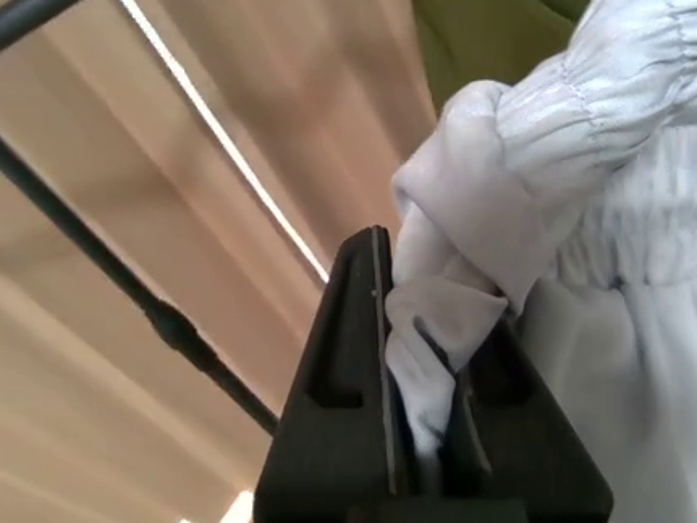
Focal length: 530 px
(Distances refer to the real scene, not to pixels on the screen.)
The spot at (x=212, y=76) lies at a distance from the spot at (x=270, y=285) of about 30.4 cm.
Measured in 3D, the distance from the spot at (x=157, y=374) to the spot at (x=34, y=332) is 19.2 cm.
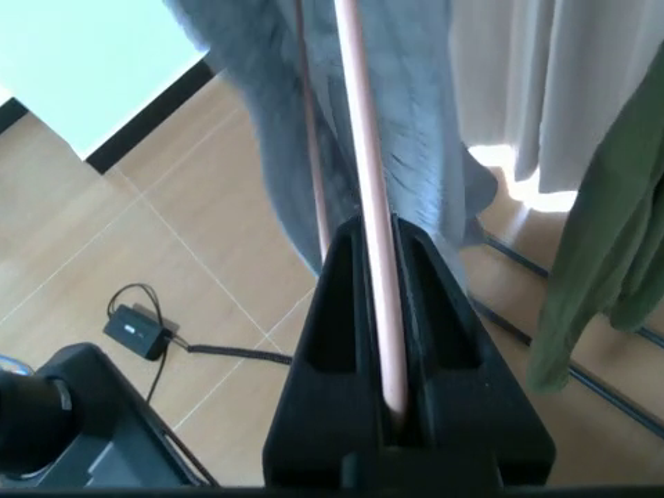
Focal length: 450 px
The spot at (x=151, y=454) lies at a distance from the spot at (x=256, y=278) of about 94.9 cm.
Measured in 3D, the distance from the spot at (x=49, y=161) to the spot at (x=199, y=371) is 138.1 cm.
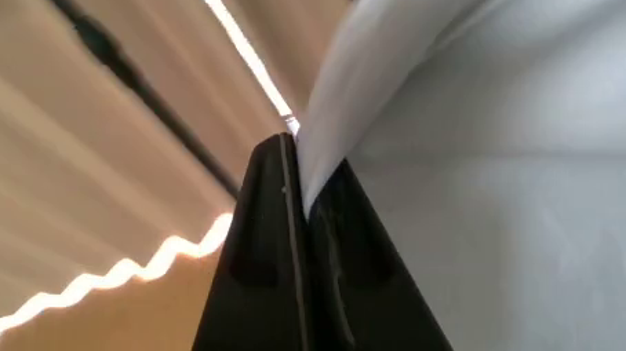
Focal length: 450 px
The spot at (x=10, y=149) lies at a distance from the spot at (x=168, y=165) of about 30.3 cm.
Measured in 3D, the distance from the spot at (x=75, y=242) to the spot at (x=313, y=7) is 82.3 cm.
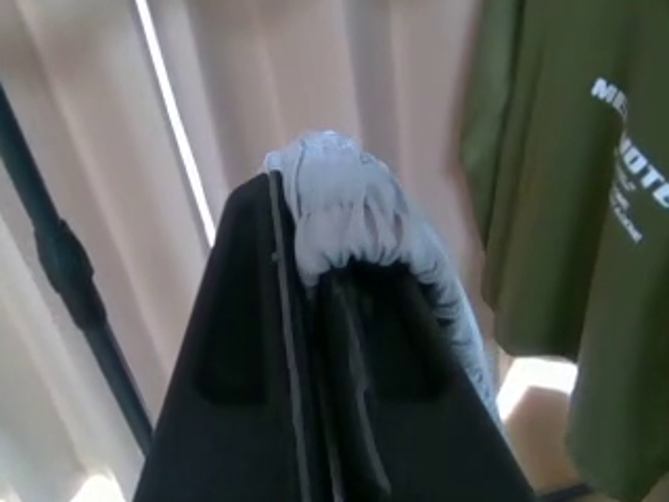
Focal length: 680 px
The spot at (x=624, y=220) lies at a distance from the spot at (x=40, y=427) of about 75.6 cm.
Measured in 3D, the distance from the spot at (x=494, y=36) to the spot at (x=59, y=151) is 43.4 cm.
